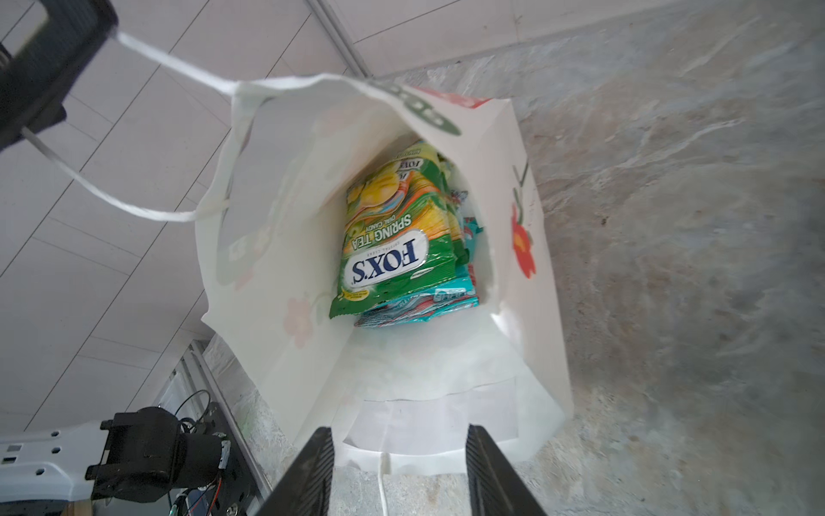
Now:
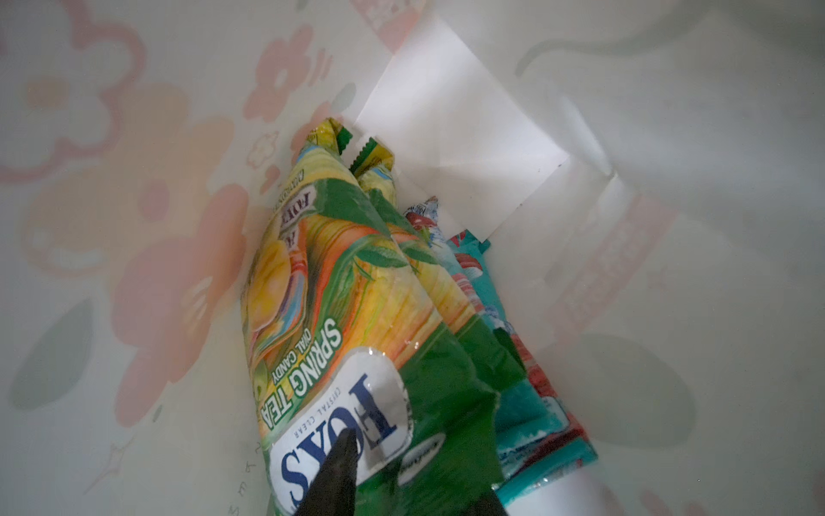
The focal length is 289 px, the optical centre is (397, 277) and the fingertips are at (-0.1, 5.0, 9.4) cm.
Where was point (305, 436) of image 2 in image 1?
[372, 256]
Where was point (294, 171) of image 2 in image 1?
[414, 146]
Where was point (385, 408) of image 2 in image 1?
[416, 252]
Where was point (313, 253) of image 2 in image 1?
[411, 187]
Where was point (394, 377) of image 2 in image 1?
[425, 243]
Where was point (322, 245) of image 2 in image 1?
[417, 186]
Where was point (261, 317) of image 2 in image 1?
[369, 202]
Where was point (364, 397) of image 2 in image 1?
[409, 247]
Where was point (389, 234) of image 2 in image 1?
[443, 195]
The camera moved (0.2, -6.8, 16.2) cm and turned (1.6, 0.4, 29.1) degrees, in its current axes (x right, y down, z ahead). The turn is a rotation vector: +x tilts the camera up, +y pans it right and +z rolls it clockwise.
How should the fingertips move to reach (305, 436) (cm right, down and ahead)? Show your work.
Same point in image 1: (372, 256)
Lens distortion: small, but non-square pixels can throw off triangulation
Depth by eye: about 11.2 cm
Right of the camera: about -3.5 cm
Down from the camera: about 5.7 cm
From the fingertips = (right, down, depth) - fingertips = (-3.5, 5.7, 11.2) - (-0.1, 5.0, 9.4) = (-3.4, 0.7, 1.8) cm
Between the fingers? maybe
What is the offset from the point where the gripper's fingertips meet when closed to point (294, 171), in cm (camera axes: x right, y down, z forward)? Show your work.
Same point in image 1: (414, 146)
Lens distortion: small, but non-square pixels can throw off triangulation
Depth by eye: about 14.9 cm
Right of the camera: about -5.3 cm
Down from the camera: about -5.1 cm
From the fingertips = (right, down, depth) - fingertips = (-5.3, -5.1, 14.9) - (-0.1, 5.0, 9.4) = (-5.2, -10.1, 5.5) cm
Between the fingers? no
